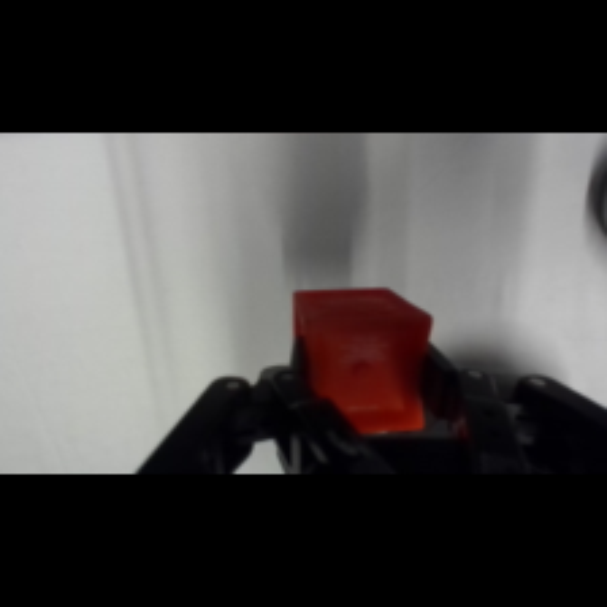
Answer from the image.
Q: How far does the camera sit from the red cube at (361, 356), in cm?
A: 13.3 centimeters
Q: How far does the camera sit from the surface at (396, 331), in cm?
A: 13.3 centimeters
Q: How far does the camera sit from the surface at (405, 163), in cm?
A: 26.4 centimeters
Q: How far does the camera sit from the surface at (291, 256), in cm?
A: 28.3 centimeters
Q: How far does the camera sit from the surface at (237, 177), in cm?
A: 26.7 centimeters
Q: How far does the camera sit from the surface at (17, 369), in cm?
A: 31.1 centimeters
